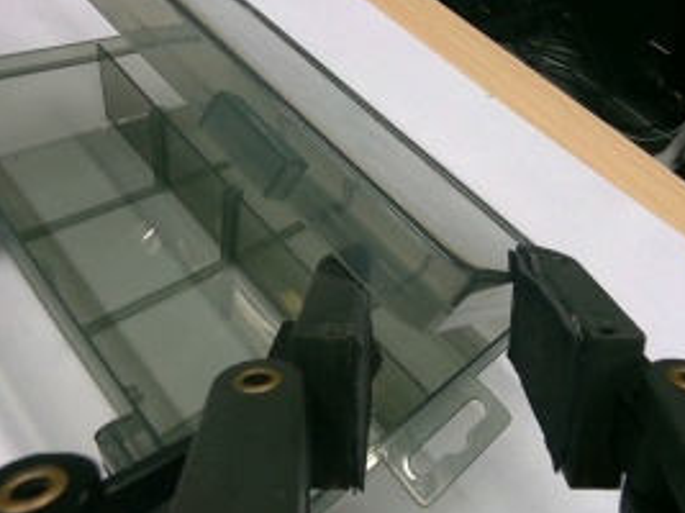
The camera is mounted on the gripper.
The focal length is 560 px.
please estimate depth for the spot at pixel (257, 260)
around 21 centimetres
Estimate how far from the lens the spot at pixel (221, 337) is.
around 20 centimetres
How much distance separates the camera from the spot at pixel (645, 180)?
around 36 centimetres
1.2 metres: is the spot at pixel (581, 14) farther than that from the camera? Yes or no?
yes
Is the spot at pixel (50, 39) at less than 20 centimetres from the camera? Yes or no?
no
